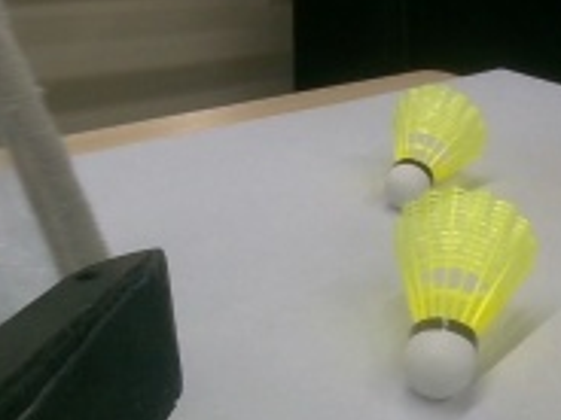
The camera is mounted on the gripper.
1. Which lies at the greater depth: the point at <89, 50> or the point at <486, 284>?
point at <89, 50>
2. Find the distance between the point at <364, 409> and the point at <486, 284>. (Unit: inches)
2.6
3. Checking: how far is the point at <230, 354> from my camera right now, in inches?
10.7
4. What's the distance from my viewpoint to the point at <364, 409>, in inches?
9.4
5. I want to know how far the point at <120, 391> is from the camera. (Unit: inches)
3.1
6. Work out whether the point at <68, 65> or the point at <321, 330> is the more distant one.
point at <68, 65>
